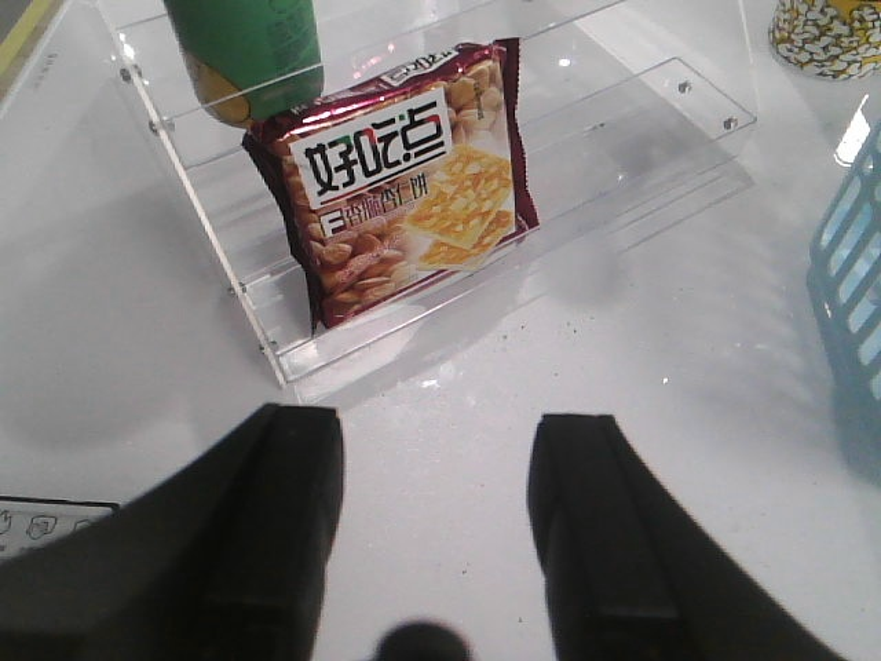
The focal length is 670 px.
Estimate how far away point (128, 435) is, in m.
0.352
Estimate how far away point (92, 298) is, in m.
0.400
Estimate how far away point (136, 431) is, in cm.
35.4
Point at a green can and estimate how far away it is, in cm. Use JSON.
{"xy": [240, 44], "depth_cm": 29.8}
